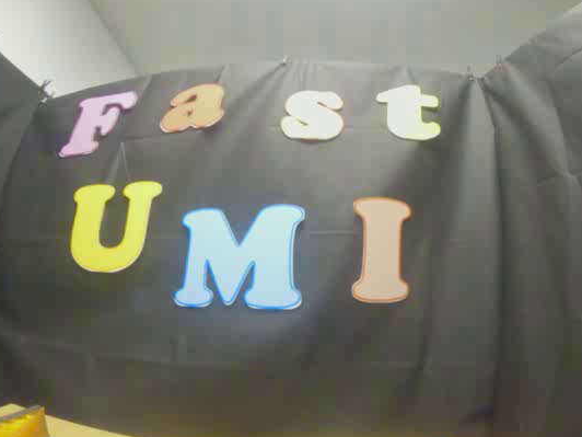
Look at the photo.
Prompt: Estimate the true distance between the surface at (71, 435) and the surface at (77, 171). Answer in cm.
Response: Around 98.8cm.

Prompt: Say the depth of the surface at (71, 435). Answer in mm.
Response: 563mm, roughly.

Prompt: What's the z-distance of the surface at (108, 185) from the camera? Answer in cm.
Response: Depth: 107.5cm.

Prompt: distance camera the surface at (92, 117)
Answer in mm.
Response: Looks like 1246mm.

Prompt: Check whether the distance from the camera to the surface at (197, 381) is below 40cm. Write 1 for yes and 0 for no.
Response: 0

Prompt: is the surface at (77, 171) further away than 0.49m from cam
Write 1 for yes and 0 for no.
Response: 1

